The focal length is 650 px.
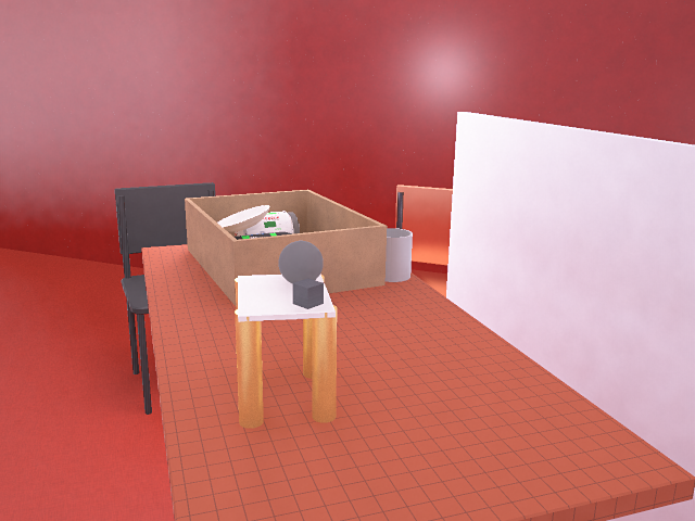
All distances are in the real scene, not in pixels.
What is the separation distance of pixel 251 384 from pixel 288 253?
165 millimetres

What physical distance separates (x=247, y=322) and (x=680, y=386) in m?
0.741

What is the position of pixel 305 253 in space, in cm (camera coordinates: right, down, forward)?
(-5.1, -0.9, 79.5)

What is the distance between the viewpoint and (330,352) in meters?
0.754

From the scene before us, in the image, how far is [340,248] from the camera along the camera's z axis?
3.947 feet

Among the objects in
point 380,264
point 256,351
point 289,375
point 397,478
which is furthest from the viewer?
point 380,264

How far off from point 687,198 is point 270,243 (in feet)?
2.236

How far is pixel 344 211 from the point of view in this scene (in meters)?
1.379

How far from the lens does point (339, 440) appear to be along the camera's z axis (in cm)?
74.3

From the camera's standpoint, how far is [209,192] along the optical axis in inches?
112.20

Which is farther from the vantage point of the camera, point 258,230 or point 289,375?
point 258,230

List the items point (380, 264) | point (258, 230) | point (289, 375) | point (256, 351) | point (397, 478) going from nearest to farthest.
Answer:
point (397, 478), point (256, 351), point (289, 375), point (380, 264), point (258, 230)

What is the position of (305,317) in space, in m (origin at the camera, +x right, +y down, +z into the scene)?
(-0.048, 0.065, 0.735)

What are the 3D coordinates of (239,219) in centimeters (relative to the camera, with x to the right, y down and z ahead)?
(-23.8, -9.0, 142.3)

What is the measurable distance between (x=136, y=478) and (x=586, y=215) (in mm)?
1736

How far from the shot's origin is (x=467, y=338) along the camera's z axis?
1.027m

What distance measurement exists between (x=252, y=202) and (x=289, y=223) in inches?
4.80

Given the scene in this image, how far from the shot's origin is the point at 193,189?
2827 millimetres

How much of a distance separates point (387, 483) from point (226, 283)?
614 mm

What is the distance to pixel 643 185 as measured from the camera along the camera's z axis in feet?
3.573

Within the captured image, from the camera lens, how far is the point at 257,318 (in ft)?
2.382

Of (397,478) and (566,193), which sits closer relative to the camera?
(397,478)

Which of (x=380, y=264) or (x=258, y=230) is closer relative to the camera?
(x=380, y=264)
